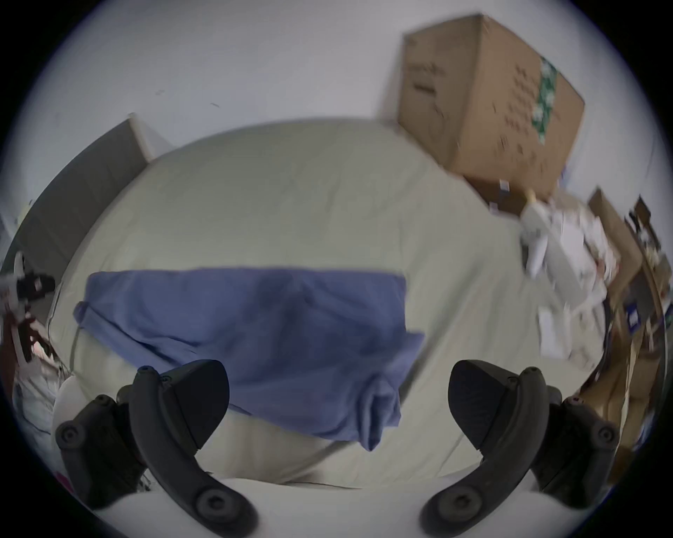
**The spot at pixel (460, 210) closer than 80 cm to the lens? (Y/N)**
Y

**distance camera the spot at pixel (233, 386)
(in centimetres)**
About 17.4 cm from the camera.

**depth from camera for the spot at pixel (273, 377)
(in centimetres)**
I'd estimate 18.5 cm.

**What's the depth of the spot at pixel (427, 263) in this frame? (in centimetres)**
Its depth is about 27.7 cm.

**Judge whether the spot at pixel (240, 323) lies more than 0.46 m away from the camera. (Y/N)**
N

